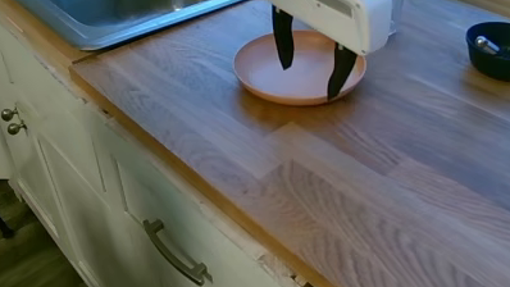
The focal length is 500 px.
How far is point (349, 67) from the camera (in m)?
0.609
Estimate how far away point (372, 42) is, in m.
0.532
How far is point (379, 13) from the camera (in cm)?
52.2
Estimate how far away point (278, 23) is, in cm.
65.3
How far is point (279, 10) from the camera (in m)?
0.640
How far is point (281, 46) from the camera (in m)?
0.668
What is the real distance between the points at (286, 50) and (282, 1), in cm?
7.7
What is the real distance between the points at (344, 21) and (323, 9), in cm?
3.1
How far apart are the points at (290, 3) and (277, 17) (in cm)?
4.8
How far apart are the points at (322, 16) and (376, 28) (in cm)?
7.3
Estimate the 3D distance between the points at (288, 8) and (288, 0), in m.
0.010
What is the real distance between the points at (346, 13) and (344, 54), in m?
0.058
